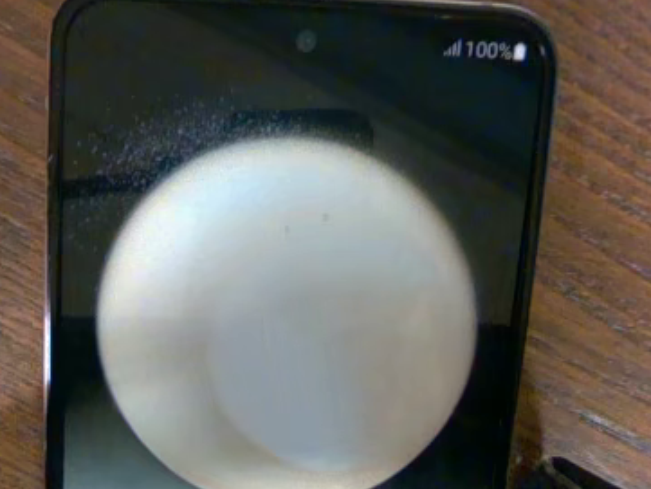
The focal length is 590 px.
Question: I want to know how far the point at <348, 358> is from the camera.
(A) 9 cm (B) 19 cm
Answer: (A) 9 cm

Question: Could you estimate how far the point at <105, 307> is from the camera?
(A) 13 cm (B) 8 cm
Answer: (B) 8 cm

Question: How far is the point at <426, 421> from me, looking through this camera?
(A) 26 cm (B) 5 cm (C) 9 cm (D) 15 cm
Answer: (C) 9 cm

Question: How far off is the point at <210, 383> from whoever took this picture?
(A) 5 cm (B) 15 cm (C) 9 cm
Answer: (C) 9 cm

